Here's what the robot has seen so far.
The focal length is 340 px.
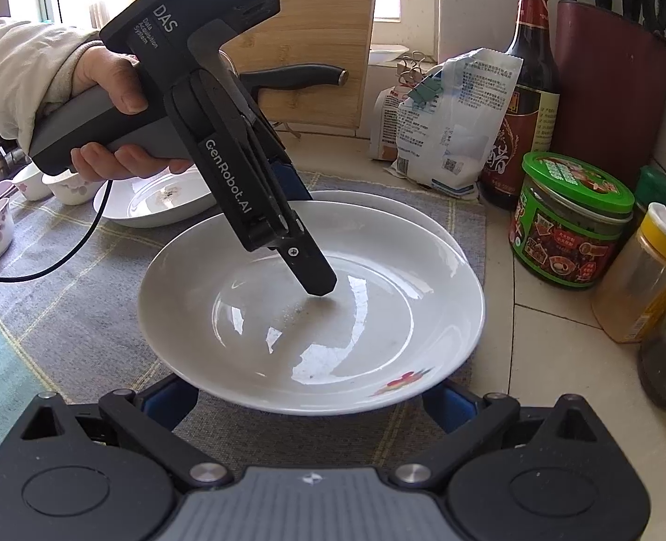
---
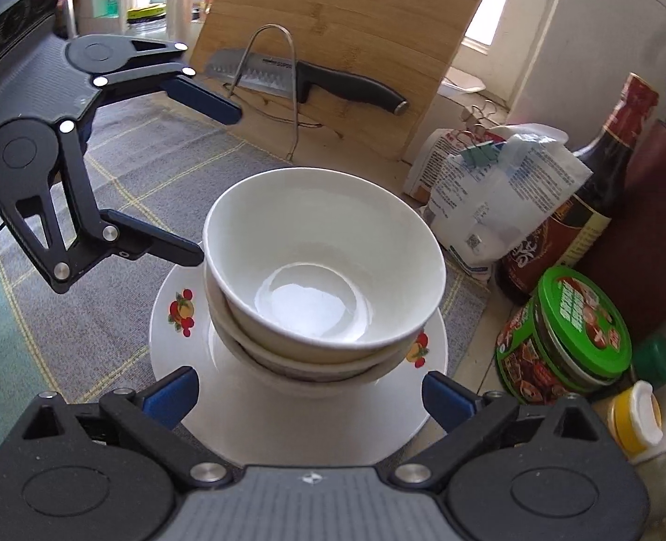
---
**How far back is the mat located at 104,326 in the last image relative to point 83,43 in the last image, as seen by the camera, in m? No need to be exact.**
Looks like 0.08 m.

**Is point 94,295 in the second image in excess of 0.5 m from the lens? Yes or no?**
no

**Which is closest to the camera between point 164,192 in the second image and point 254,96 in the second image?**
Point 164,192 in the second image is the nearer one.

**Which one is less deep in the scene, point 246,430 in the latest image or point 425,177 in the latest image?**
Going with point 246,430 in the latest image.

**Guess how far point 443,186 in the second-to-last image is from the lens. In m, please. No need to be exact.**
I'd estimate 0.32 m.

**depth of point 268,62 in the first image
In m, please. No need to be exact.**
That's 0.35 m.

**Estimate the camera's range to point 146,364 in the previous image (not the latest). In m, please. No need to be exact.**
It's 0.19 m away.

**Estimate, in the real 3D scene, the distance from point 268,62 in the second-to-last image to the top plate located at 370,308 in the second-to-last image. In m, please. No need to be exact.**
The distance is about 0.33 m.

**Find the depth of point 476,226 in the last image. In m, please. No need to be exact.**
Estimated at 0.29 m.

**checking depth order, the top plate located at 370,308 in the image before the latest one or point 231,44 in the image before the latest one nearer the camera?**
The top plate located at 370,308 in the image before the latest one, I think.

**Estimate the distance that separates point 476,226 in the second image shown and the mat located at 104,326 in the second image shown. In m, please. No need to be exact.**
~0.31 m

